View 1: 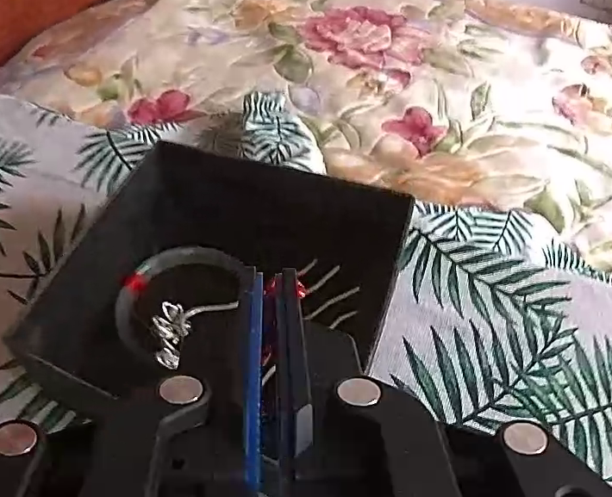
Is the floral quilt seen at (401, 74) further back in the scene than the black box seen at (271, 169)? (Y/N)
Y
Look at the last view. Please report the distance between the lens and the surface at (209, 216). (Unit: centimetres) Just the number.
26.3
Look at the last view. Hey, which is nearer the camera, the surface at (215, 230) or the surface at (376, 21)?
surface at (215, 230)
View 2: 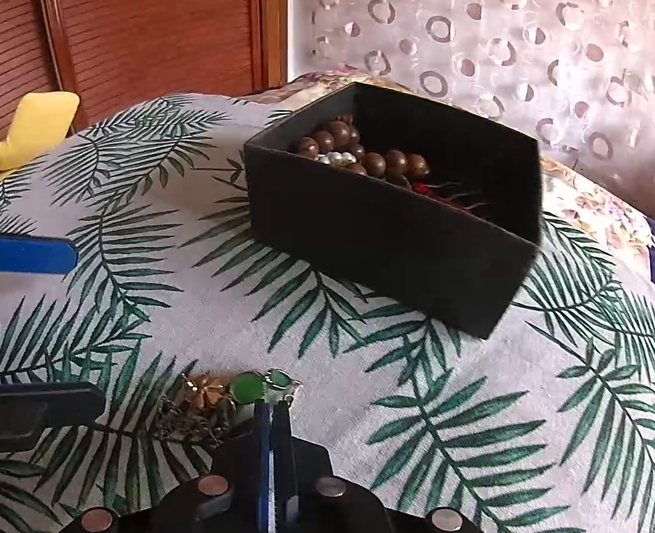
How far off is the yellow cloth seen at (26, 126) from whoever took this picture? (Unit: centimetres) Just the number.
41.4
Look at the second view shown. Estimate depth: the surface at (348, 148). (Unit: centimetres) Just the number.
21.5
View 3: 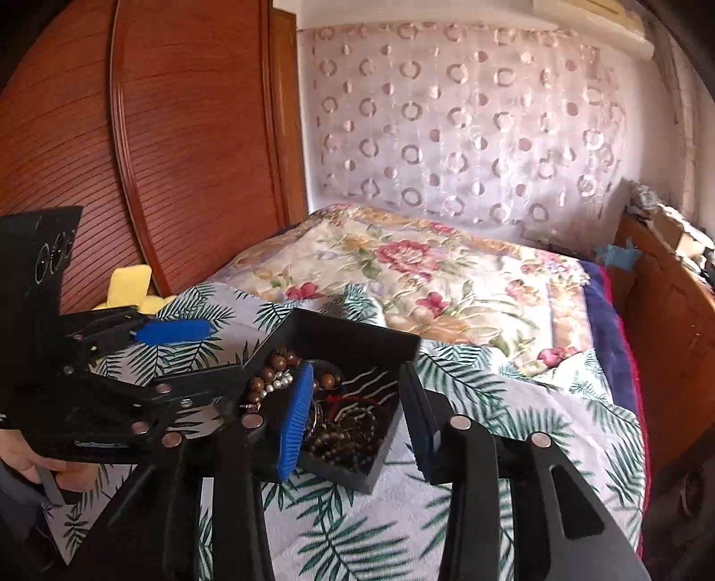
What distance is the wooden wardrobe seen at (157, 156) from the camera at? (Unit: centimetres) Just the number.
63.2
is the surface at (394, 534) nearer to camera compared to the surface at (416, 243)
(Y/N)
Y
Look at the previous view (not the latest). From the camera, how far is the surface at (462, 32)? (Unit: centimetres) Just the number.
152.1
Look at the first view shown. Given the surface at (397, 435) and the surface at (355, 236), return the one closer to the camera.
surface at (397, 435)
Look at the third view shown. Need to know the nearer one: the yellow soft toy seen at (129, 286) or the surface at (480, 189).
yellow soft toy seen at (129, 286)
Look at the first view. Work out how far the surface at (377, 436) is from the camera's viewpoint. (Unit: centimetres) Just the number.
7.6
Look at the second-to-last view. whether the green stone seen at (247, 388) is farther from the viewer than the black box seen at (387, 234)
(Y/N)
N
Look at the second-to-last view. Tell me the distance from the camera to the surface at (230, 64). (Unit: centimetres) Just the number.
108.5
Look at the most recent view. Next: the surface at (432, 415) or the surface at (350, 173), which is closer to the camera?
surface at (432, 415)
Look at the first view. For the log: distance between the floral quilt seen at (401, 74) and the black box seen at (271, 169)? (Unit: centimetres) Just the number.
73.6
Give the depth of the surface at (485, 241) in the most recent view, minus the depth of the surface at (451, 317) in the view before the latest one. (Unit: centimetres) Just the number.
98.1
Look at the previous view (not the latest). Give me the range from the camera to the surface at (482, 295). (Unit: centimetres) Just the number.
14.2
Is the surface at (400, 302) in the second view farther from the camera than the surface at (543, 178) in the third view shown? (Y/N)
N
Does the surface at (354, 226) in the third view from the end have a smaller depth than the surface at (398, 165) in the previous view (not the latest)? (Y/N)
N
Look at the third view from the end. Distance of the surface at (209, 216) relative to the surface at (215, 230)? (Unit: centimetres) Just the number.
0.8
